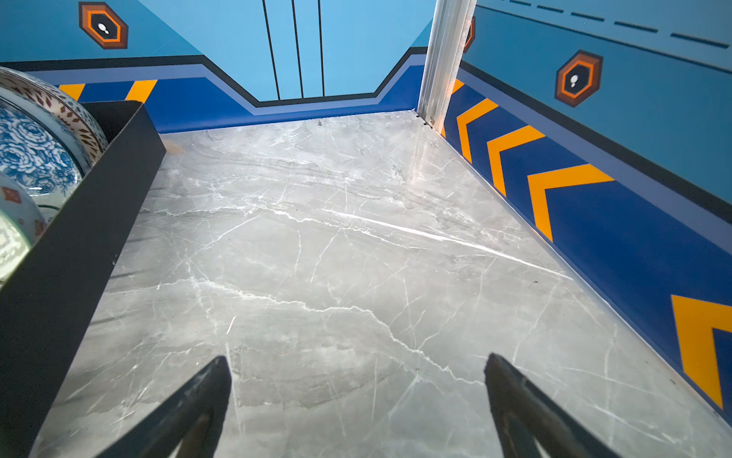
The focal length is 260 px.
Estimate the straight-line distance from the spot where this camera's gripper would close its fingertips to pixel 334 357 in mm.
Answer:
86

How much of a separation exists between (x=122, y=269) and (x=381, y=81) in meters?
0.42

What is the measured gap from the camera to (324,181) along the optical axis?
0.30 meters

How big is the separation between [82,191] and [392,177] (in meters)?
0.27

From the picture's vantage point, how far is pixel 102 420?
144 mm

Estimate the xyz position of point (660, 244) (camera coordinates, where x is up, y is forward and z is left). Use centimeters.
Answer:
(-1.8, 21.8, -25.9)

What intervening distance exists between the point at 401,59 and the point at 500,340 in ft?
1.36

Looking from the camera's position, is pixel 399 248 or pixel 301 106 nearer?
pixel 399 248

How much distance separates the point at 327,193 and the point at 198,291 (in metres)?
0.15

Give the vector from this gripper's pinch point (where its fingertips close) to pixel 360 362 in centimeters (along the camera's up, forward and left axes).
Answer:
(-3.6, 7.5, -0.4)

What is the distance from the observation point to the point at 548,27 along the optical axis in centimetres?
27.7

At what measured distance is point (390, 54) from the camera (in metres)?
0.42

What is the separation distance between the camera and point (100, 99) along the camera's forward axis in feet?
1.15

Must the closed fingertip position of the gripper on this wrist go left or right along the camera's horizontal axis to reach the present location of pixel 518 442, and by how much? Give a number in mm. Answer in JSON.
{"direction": "right", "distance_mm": 50}

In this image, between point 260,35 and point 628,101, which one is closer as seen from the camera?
point 628,101

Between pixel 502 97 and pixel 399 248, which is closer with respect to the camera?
pixel 399 248

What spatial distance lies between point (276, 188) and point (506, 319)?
9.72 inches

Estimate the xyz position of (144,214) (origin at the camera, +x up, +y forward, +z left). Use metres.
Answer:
(0.007, 0.253, 0.210)

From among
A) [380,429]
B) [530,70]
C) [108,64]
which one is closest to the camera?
[380,429]

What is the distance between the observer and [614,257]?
252mm

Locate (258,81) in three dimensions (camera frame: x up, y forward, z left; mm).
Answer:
(200, 390, 150)

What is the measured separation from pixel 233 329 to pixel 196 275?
2.35 inches

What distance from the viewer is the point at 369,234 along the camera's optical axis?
0.809 feet

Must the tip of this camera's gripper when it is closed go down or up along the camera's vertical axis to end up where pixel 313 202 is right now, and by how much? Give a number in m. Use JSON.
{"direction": "up", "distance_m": 0.070}

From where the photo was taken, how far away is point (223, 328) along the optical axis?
7.14 inches

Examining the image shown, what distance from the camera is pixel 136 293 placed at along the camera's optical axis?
0.644 feet

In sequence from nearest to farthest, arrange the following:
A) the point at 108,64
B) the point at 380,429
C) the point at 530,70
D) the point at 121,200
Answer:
the point at 380,429 → the point at 121,200 → the point at 530,70 → the point at 108,64
